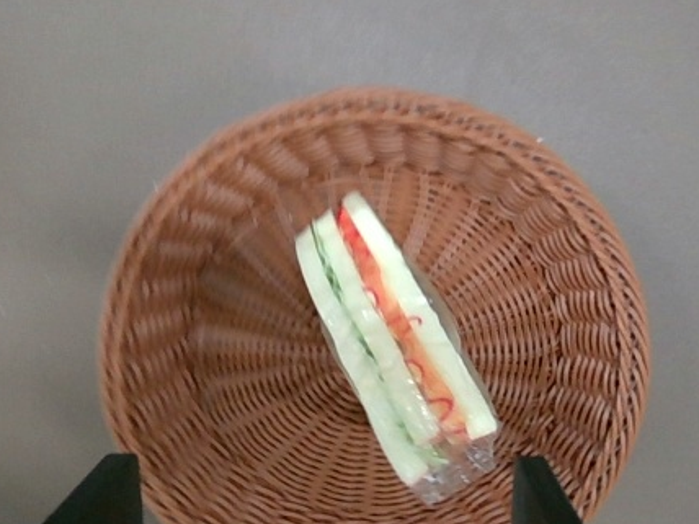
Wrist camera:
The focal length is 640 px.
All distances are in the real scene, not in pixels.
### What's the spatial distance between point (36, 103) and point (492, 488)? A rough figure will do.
Approximately 0.35 m

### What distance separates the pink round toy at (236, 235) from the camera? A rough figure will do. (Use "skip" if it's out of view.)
skip

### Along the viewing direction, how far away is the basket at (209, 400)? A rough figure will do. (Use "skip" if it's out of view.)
Approximately 0.39 m

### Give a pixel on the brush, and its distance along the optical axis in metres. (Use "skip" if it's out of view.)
skip

